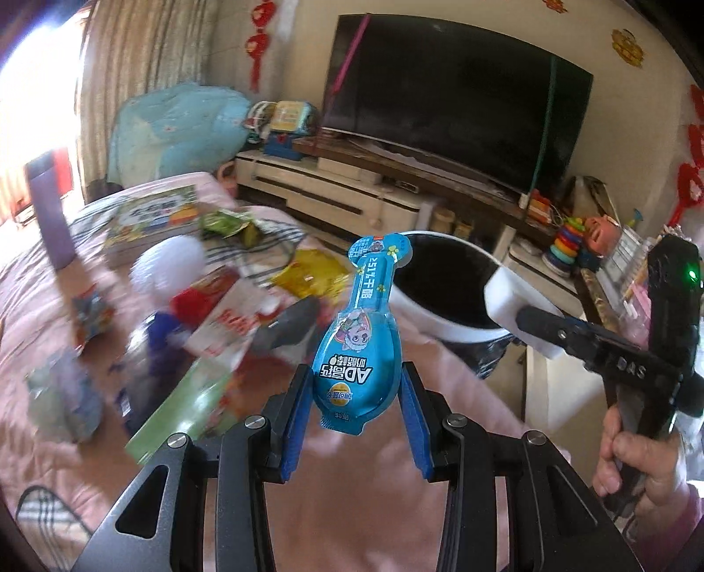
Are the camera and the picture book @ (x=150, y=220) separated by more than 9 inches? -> Yes.
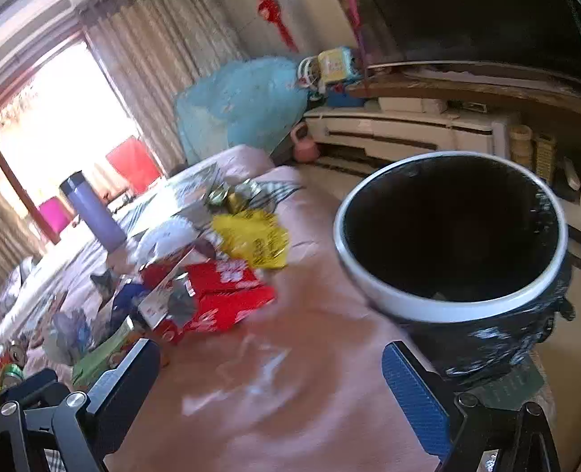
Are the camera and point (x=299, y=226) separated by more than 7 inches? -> Yes.
